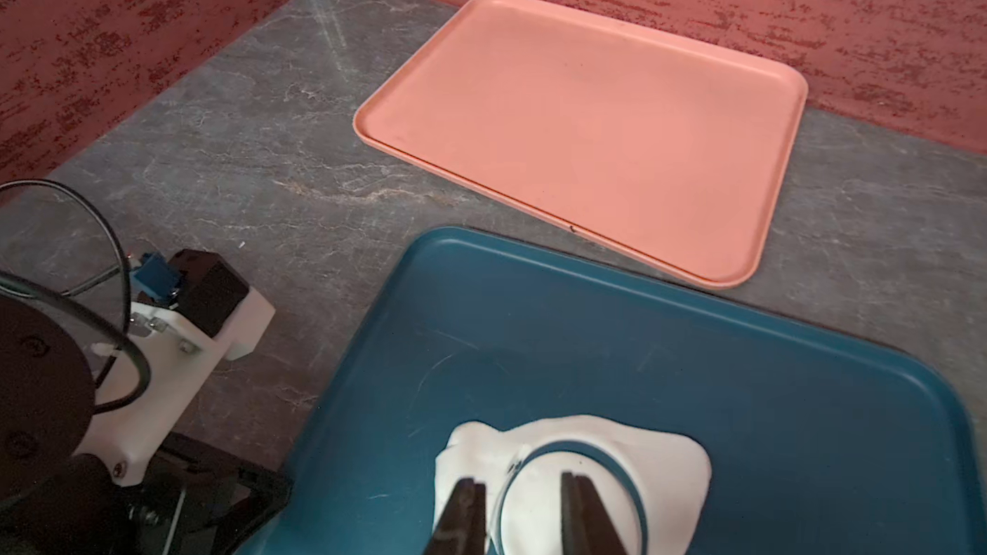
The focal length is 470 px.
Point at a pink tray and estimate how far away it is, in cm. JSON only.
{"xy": [627, 130], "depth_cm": 44.5}
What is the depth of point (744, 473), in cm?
27.7
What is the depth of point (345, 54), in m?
0.54
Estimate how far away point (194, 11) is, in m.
0.59
